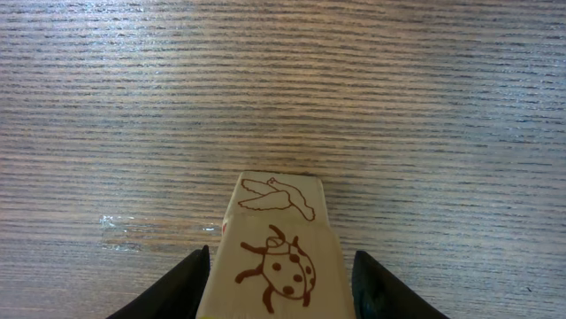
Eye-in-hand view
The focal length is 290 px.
> Looking at this photo, what's the depth of the ladybug drawing at (286,268)? I need it in metres. Leave out the unit.
0.06
